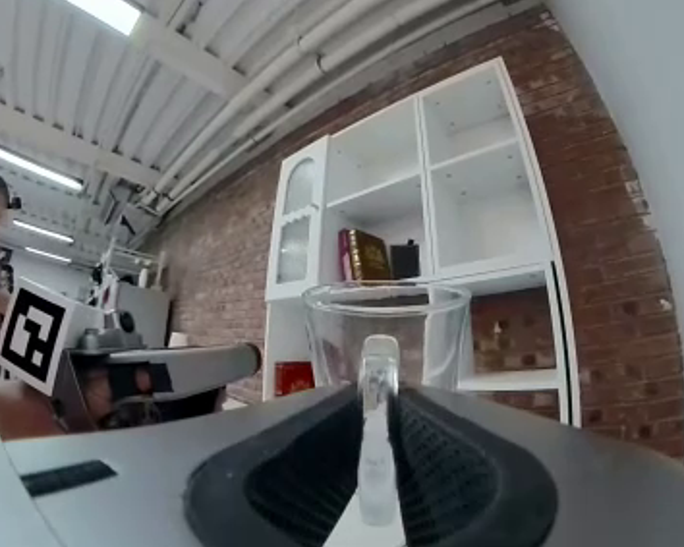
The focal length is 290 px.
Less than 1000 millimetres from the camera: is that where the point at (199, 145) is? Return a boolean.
false
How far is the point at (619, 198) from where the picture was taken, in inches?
25 inches
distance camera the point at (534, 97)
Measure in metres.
0.87 metres
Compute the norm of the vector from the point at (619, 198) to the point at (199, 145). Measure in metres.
2.74 metres
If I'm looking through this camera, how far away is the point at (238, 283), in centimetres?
207 centimetres
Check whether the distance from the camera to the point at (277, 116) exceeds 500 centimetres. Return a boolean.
false
